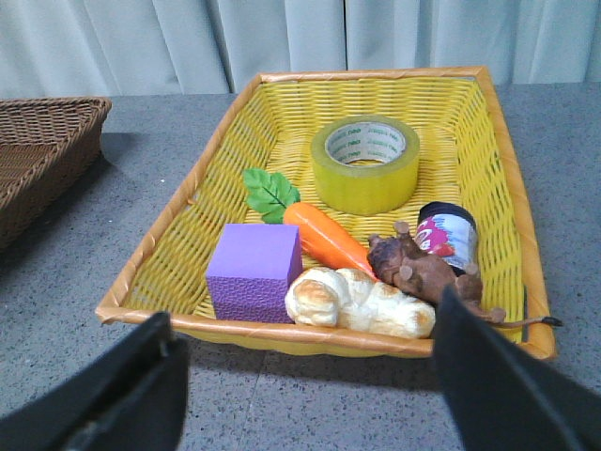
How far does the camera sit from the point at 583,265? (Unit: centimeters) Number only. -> 39.6
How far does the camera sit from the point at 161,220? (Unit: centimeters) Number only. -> 39.7
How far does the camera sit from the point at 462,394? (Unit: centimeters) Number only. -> 9.9
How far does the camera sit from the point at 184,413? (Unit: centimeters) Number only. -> 11.9
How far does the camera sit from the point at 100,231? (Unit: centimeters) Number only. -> 50.2
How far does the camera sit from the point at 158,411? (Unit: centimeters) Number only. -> 10.0
